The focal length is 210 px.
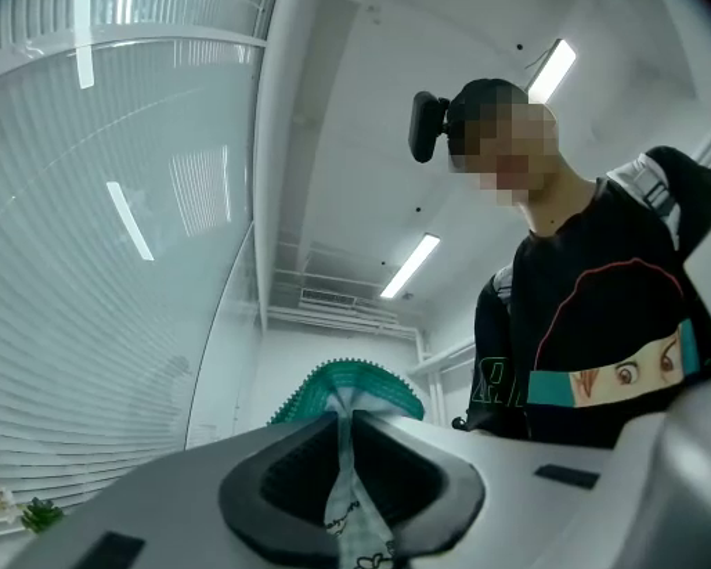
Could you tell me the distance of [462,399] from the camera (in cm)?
313.5

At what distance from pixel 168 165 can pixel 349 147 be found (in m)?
2.01

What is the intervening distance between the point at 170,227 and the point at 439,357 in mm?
3692

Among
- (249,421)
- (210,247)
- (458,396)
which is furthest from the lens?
(458,396)

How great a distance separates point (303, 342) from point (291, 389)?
865 millimetres

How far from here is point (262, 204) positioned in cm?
152.8

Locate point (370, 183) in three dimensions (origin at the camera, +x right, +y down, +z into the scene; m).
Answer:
(0.178, -1.187, 2.357)

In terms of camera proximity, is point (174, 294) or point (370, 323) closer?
point (174, 294)

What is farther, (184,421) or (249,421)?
(249,421)

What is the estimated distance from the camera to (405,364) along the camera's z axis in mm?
4049

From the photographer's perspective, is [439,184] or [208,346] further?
[439,184]

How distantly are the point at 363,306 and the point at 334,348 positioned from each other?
94.0 centimetres

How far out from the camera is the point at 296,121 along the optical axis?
5.865 ft

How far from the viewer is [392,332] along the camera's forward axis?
12.978 ft

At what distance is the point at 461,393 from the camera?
10.490 feet

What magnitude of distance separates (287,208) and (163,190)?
2.29 meters

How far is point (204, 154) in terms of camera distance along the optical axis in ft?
1.90

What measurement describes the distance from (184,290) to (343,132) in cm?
207.3

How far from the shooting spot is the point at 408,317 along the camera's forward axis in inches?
169.12

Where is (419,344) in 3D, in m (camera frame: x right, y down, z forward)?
(1.263, 1.143, 3.893)

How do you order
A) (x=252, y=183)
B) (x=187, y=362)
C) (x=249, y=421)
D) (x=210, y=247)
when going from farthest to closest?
(x=249, y=421), (x=252, y=183), (x=210, y=247), (x=187, y=362)

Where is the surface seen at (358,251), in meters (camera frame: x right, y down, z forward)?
(0.055, -0.510, 3.197)

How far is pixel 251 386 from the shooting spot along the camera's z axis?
2.40 m
